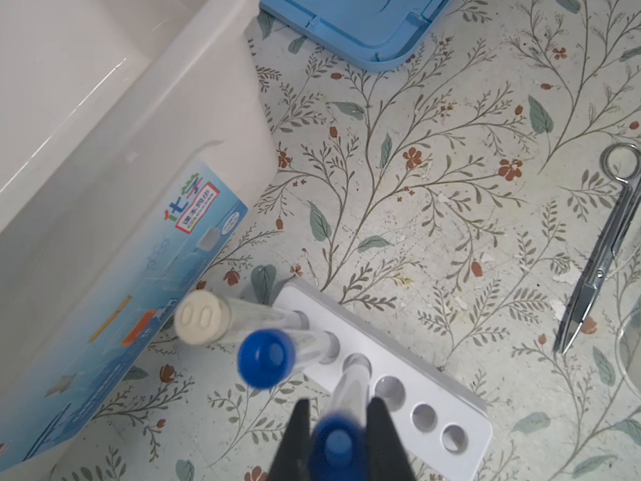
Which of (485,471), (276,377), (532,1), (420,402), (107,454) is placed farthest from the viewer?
(532,1)

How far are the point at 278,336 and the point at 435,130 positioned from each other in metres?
0.235

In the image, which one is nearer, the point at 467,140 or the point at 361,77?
the point at 467,140

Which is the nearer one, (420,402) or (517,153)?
(420,402)

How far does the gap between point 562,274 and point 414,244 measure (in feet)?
0.349

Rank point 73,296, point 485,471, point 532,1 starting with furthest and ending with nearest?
point 532,1, point 485,471, point 73,296

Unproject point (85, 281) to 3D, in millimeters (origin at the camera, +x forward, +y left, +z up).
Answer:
(163, 100, -16)

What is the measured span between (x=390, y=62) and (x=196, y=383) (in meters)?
0.275

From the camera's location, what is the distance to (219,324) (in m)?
0.112

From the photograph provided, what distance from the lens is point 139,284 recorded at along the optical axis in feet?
0.671

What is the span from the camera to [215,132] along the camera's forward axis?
177 millimetres

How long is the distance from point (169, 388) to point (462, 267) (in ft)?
0.748

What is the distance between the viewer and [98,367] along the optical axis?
22.4cm

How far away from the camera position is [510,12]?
11.77 inches

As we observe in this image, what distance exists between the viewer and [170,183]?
0.175 meters

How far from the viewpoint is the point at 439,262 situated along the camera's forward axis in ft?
0.880

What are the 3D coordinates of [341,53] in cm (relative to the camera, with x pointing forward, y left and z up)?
(30.2, -1.9, 15.1)

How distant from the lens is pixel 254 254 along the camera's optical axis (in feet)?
0.942

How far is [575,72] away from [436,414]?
0.901ft

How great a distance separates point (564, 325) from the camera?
249 millimetres

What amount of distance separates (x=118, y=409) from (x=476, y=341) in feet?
0.850

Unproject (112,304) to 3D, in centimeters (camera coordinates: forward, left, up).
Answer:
(19.3, 10.5, -3.0)

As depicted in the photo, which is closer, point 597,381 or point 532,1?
point 597,381
